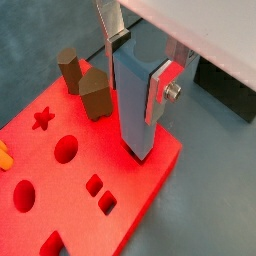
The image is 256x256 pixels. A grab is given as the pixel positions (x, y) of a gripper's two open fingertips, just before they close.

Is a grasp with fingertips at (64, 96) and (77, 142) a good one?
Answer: No

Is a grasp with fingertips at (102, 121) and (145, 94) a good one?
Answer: No

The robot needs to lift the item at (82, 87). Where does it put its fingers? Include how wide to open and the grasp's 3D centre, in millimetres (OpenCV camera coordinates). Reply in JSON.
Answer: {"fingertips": [[77, 107], [117, 90]], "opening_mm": 62, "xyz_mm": [-42, -34, 237]}

